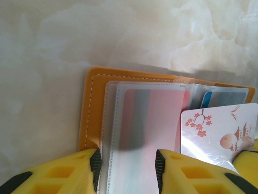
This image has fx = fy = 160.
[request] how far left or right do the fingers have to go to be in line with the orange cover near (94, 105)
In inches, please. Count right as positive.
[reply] -0.7
